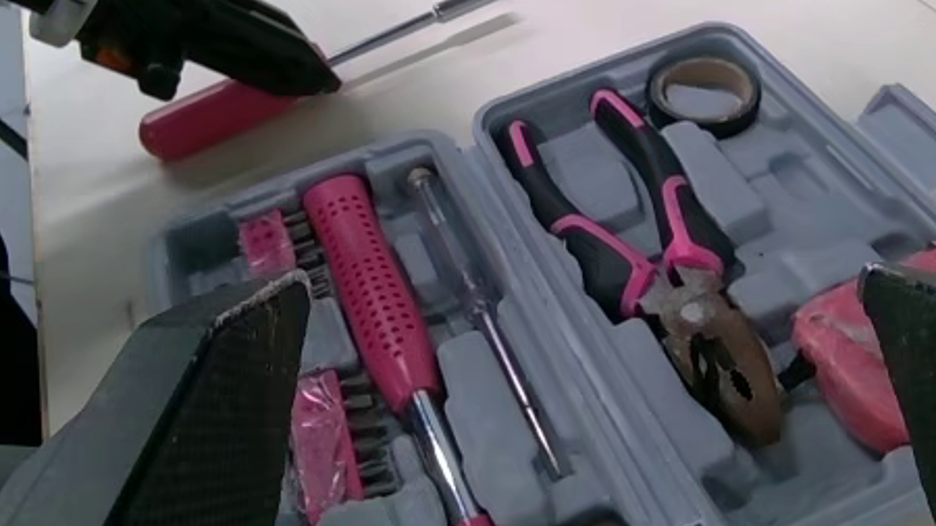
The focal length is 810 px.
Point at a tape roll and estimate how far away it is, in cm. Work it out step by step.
Pixel: (710, 92)
Edges: (647, 96), (760, 96)
Apparent size = 760 - 647 = 113 px
Real size ≈ 4.3 cm
Distance = focal length · real size / apparent size = 810 · 4.3 / 113 = 30.8 cm
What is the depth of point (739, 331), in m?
0.244
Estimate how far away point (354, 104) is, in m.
0.366
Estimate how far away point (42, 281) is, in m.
0.321
